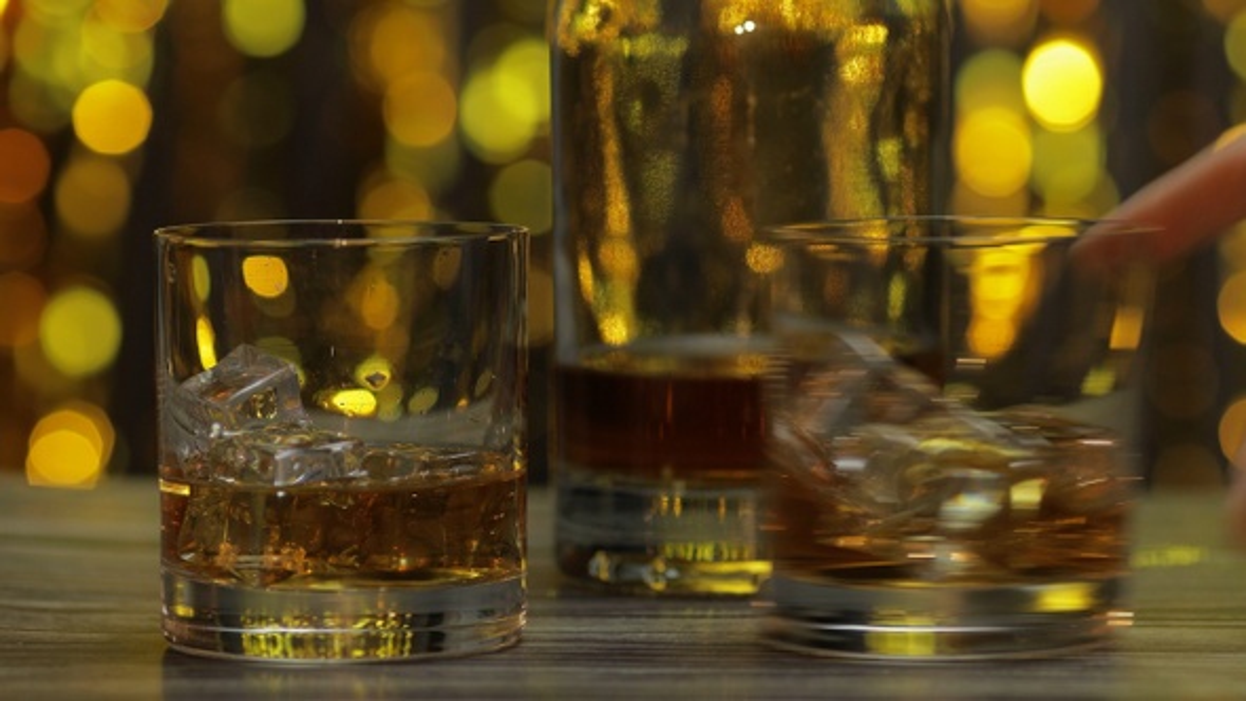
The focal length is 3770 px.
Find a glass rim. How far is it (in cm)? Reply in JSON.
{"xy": [964, 231], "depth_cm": 85.7}
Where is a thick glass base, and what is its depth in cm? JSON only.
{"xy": [940, 617], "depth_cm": 80.0}
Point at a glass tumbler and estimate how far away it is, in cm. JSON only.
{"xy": [343, 438], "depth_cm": 80.3}
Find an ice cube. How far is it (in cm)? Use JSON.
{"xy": [286, 457], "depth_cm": 79.8}
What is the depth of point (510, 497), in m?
0.820
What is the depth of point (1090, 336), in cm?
80.1
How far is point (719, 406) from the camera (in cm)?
92.1
